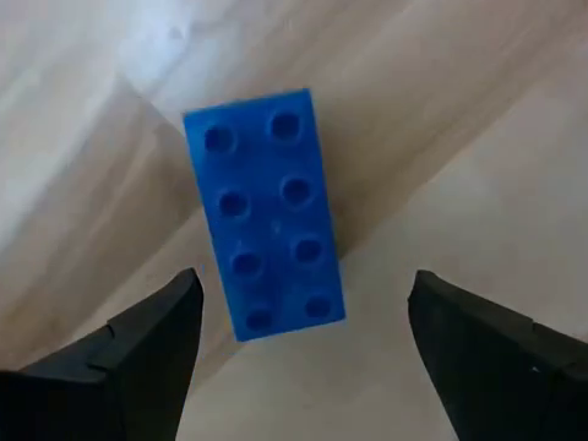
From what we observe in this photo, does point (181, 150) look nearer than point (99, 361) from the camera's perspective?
No

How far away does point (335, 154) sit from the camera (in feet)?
0.400

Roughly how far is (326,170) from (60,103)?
0.259 ft

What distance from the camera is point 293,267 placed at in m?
0.104

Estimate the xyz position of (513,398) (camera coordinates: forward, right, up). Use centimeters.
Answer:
(6.9, 3.7, -3.0)

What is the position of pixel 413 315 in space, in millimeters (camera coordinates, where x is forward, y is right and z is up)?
(104, 31, -25)

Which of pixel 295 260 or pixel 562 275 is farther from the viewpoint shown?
pixel 562 275

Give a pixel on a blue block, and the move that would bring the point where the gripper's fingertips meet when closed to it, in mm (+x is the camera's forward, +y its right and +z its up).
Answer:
(266,211), offset (-11, -9, 22)

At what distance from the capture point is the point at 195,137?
0.093 meters

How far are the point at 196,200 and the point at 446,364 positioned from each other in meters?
0.080

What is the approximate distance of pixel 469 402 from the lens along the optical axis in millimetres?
81

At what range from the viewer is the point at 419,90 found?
0.121m

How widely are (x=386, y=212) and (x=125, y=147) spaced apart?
3.24 inches

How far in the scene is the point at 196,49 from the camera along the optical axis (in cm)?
10.8

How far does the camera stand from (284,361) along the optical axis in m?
0.138

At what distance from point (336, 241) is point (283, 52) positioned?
5.9 centimetres

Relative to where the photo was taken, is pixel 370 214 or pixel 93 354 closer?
pixel 93 354

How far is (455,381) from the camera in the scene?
85 mm
